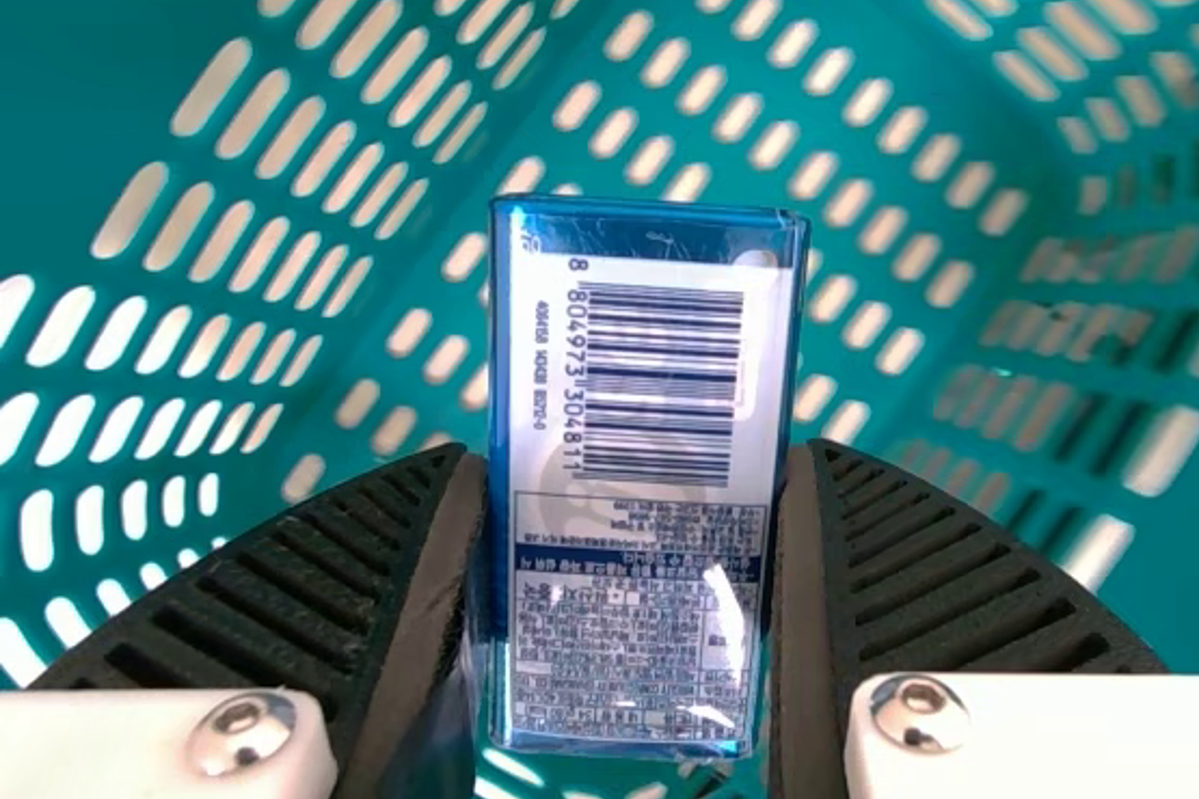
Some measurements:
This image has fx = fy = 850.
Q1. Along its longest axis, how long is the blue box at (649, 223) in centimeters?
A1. The longest side of the blue box at (649, 223) is approximately 7.9 centimetres.

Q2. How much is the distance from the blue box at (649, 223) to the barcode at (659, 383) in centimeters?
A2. As the crow flies, the blue box at (649, 223) to the barcode at (659, 383) is 2.1 centimetres.

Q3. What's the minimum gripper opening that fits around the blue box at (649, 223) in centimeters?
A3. In reality, the blue box at (649, 223) is 4.0 centimetres wide.

